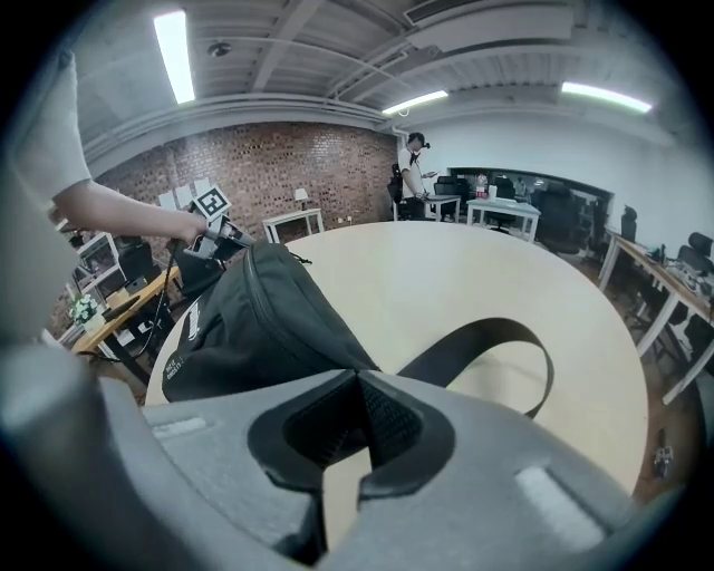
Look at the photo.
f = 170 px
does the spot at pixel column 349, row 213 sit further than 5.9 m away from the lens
no
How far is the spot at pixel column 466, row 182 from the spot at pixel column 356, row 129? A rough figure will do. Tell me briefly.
My estimate is 2.7 m.
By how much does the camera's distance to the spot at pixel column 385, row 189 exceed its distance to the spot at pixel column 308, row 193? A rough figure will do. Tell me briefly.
The spot at pixel column 385, row 189 is farther by 1.1 m.
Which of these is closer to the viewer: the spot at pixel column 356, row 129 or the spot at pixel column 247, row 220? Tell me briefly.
The spot at pixel column 247, row 220 is nearer.
